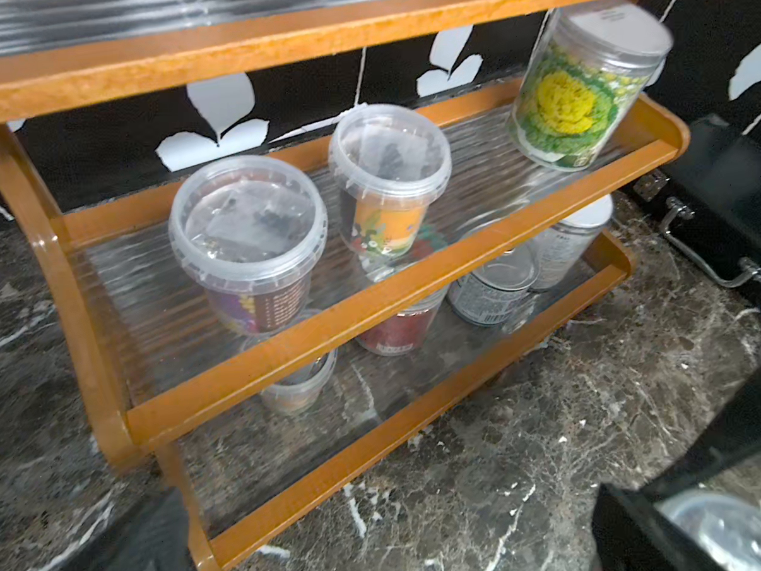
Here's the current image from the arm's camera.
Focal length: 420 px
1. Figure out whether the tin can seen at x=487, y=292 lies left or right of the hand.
Right.
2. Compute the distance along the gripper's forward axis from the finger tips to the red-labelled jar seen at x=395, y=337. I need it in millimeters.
~239 millimeters.
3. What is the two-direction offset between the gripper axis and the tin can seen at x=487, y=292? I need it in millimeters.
Right 88 millimeters, down 104 millimeters.
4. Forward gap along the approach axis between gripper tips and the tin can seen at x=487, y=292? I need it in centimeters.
~27.1 centimeters.
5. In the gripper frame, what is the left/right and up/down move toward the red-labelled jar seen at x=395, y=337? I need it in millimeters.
Right 4 millimeters, down 128 millimeters.
